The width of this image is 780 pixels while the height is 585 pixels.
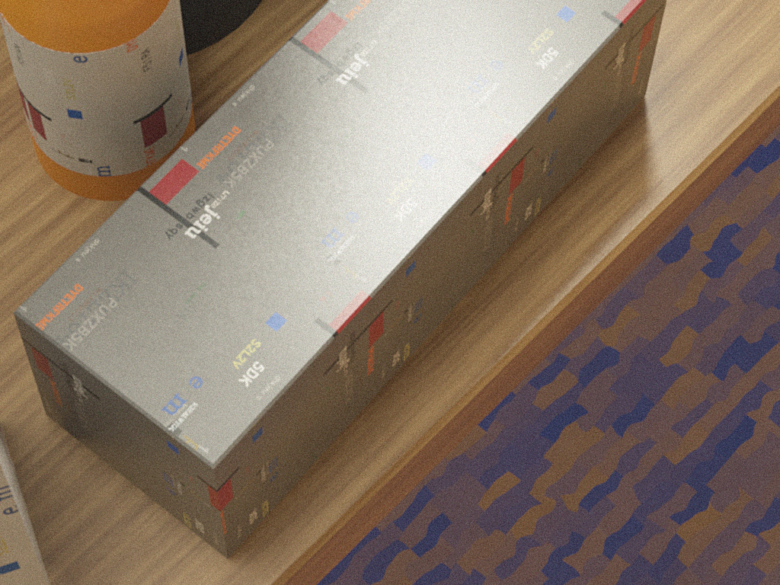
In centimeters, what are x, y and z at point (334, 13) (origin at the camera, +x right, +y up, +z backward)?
(-1.6, 7.9, -59.3)

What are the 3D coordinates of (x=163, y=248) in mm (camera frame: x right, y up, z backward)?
(-60, 12, -558)

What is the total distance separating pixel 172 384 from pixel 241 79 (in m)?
0.153

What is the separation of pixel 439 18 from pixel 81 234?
0.427 feet

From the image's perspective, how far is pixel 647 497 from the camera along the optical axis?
1317 millimetres

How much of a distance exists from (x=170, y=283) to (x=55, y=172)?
3.99 inches

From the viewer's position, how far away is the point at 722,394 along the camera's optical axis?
4.431 ft

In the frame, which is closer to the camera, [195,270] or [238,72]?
[195,270]

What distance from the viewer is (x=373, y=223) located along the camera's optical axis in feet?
1.844

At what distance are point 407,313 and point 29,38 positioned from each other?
12.8cm

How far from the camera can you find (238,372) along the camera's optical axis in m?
0.541

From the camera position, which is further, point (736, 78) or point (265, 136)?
point (736, 78)

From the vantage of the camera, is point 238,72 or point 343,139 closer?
point 343,139

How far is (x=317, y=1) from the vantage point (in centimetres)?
67.6

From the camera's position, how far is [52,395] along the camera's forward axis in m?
0.585

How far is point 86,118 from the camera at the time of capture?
23.58 inches

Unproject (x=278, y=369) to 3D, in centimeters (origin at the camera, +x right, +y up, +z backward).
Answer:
(-2.9, -2.0, -54.2)

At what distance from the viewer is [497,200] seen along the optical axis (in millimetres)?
595

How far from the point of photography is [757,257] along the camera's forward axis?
4.584 ft

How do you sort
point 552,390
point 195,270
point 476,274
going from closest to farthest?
point 195,270 < point 476,274 < point 552,390

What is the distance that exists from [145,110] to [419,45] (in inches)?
3.22

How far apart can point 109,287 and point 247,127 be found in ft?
0.199

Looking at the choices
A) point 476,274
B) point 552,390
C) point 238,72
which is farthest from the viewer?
point 552,390
